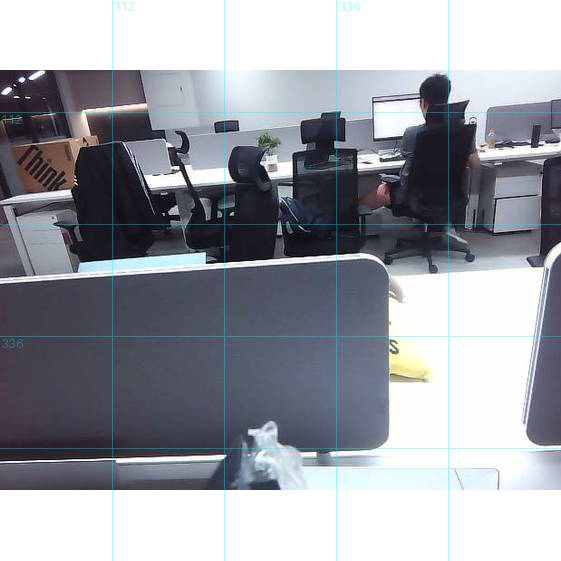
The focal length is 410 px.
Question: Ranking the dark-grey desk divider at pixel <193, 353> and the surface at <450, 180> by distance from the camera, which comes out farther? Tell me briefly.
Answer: It's the surface at <450, 180>.

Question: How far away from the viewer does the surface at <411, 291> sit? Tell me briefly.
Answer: Somewhere near 119 cm.

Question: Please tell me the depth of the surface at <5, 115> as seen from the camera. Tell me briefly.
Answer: 513 cm.

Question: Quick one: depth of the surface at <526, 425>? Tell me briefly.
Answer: 62 cm or so.

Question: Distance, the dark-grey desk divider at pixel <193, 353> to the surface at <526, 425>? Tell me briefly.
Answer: Straight line: 51 cm.

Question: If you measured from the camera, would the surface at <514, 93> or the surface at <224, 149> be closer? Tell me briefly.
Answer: The surface at <224, 149>, I think.

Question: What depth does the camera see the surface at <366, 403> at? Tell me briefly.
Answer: Roughly 62 cm from the viewpoint.

